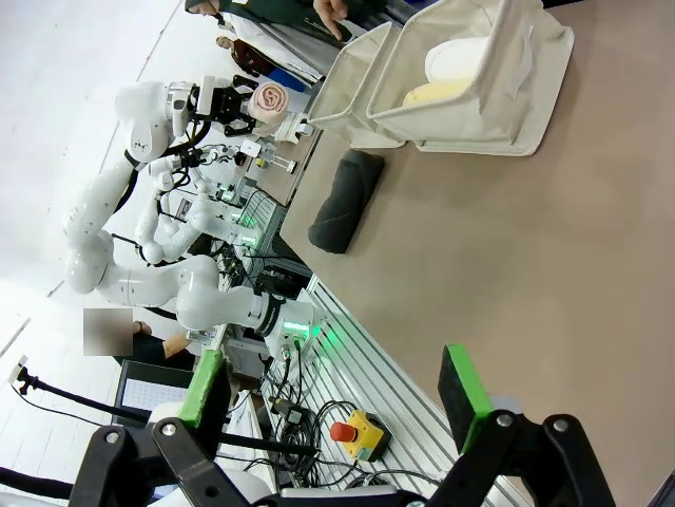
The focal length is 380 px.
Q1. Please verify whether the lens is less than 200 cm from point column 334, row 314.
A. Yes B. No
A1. A. Yes

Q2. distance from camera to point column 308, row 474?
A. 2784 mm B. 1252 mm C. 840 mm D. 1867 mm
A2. C. 840 mm

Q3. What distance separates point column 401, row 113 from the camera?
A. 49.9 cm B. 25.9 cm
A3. A. 49.9 cm

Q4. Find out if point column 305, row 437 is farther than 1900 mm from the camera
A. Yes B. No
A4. B. No

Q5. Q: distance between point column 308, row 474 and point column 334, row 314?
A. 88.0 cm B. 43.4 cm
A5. B. 43.4 cm

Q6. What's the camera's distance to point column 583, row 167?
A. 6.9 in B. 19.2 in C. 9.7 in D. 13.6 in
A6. D. 13.6 in

